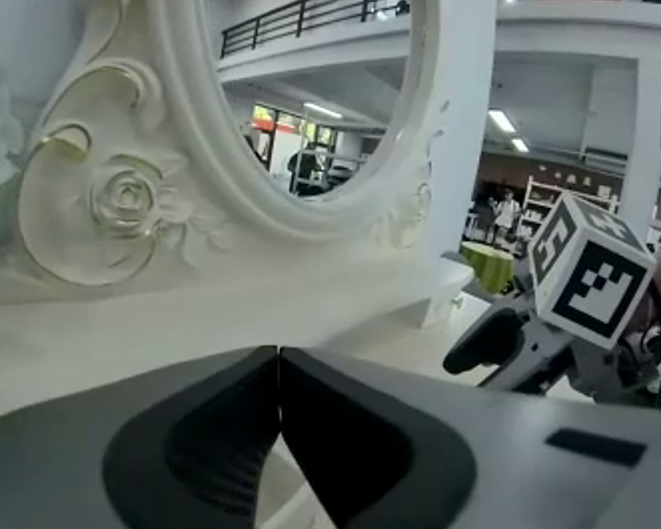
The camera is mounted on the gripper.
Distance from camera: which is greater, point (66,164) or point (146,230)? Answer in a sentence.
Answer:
It would be point (146,230).
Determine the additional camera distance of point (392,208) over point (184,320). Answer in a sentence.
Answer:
It's 28.3 centimetres deeper.
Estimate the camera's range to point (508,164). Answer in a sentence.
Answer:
Point (508,164) sits about 497.1 centimetres away.
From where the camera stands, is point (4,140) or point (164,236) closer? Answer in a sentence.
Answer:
Point (4,140) is nearer.
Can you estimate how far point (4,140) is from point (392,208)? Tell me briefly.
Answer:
Best guess: 51.9 centimetres.
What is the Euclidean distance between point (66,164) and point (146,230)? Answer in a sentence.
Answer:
It's about 8.0 centimetres.
